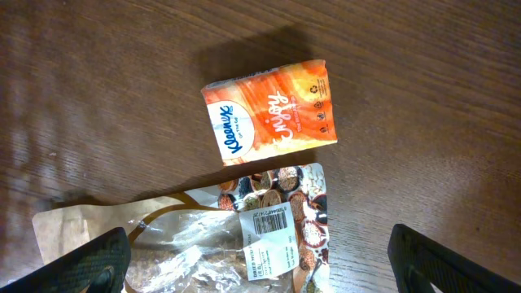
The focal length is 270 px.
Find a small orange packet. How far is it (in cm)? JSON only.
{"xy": [270, 106], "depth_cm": 15.8}
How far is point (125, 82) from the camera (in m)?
0.184
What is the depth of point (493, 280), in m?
0.058
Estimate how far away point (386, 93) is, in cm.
18.1
